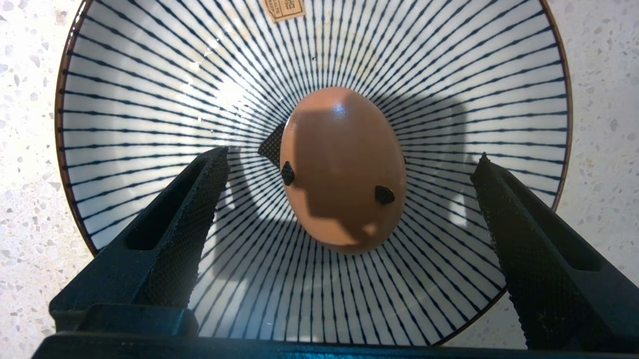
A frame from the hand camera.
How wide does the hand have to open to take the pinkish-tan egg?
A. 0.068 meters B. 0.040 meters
B
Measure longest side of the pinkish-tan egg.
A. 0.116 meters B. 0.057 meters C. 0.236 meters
B
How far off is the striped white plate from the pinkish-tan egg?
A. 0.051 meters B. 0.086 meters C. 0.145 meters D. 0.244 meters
B
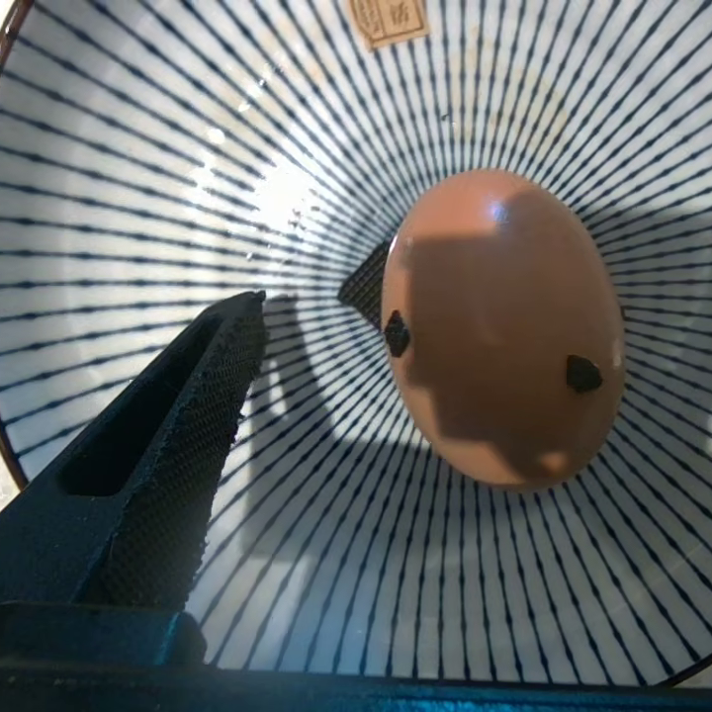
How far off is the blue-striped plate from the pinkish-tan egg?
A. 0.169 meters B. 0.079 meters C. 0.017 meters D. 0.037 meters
B
